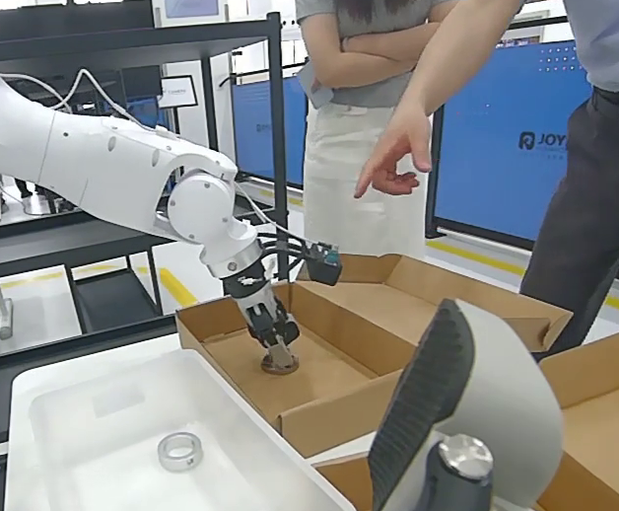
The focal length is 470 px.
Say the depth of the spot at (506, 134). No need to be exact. 274 centimetres
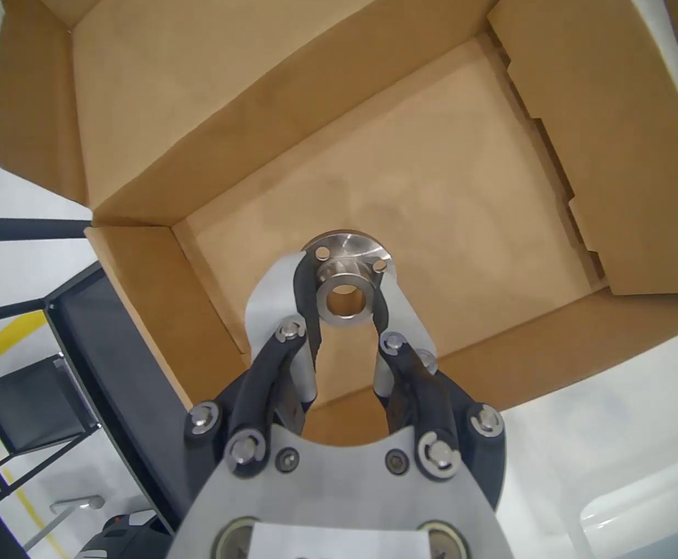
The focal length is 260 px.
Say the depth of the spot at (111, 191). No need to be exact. 16 centimetres
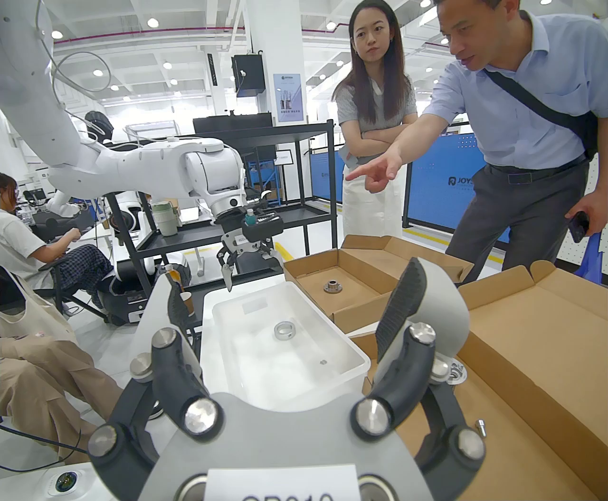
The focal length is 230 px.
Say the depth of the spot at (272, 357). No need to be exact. 46 centimetres
